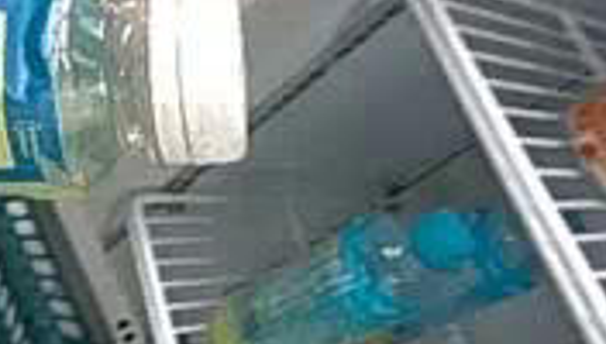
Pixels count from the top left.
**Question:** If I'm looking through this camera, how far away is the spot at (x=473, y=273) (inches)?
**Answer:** 21.8 in

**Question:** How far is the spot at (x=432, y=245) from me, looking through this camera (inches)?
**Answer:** 18.0 in

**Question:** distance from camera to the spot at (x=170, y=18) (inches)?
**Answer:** 5.6 in

